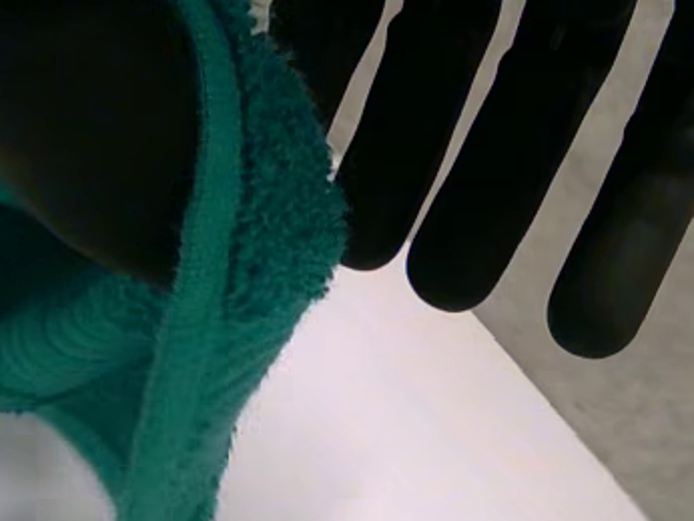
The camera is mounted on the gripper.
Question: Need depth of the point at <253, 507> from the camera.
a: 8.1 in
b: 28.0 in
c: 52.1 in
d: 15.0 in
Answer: d

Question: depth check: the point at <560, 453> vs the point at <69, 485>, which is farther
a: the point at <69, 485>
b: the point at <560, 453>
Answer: b

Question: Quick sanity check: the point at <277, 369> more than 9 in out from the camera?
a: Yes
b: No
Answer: a

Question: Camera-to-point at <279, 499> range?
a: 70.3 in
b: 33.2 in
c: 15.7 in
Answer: c

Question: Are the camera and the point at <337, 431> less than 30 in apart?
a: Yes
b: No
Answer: a

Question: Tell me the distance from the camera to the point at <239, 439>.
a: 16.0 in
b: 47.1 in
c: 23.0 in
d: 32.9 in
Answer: a

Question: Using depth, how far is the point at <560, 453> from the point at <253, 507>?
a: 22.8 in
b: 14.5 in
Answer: b

